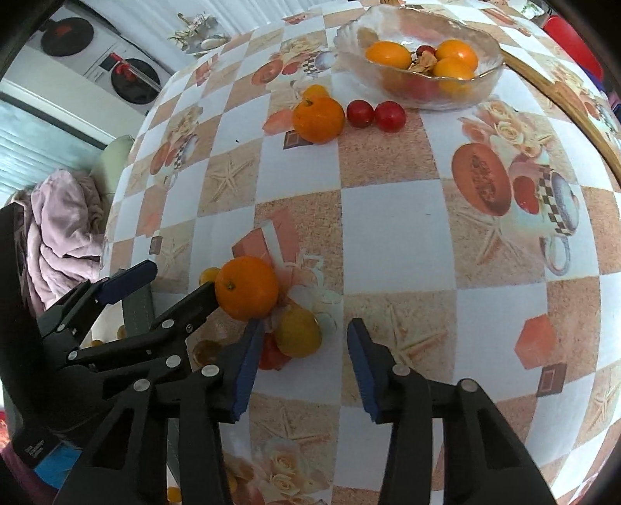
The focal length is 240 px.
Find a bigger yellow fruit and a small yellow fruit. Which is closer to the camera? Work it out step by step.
Bigger yellow fruit: pixel (298, 332), depth ≈ 11.9 cm
Small yellow fruit: pixel (208, 276), depth ≈ 15.2 cm
Depths: 11.9 < 15.2
Closer: bigger yellow fruit
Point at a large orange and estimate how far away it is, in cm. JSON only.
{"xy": [247, 282], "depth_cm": 12.5}
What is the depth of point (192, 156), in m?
0.22
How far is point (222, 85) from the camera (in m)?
0.24
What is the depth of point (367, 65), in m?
0.11
